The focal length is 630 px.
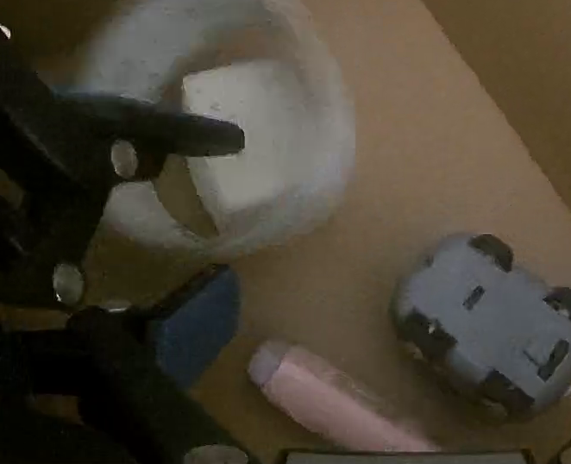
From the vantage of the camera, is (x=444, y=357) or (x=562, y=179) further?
(x=562, y=179)

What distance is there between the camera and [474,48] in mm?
248

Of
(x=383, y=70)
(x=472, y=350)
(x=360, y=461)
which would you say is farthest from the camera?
(x=383, y=70)

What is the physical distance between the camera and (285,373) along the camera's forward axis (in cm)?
19.4

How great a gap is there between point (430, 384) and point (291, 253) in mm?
66

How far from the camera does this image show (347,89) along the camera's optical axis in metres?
0.25

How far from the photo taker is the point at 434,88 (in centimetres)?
25.5

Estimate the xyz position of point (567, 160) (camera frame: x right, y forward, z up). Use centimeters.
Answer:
(10.6, 22.6, 2.5)

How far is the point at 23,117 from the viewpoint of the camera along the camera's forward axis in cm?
10.0

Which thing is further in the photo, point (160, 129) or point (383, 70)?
point (383, 70)

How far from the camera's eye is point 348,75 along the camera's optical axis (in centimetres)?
25.5

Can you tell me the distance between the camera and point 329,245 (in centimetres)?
22.8

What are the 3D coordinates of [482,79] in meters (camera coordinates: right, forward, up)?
(0.082, 0.254, 0.063)

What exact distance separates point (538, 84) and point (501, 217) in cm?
5.3

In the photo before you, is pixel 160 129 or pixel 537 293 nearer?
pixel 160 129

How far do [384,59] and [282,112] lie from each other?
0.247 ft

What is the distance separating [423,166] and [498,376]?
0.316ft

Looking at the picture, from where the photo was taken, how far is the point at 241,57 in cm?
21.4

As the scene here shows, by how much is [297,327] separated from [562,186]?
0.12 metres

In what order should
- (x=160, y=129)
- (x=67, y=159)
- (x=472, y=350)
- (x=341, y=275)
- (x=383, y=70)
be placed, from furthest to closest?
(x=383, y=70), (x=341, y=275), (x=472, y=350), (x=160, y=129), (x=67, y=159)

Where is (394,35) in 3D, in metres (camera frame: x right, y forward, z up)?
(0.046, 0.262, 0.083)

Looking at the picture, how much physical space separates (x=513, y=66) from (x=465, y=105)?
30 millimetres

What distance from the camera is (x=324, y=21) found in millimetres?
262
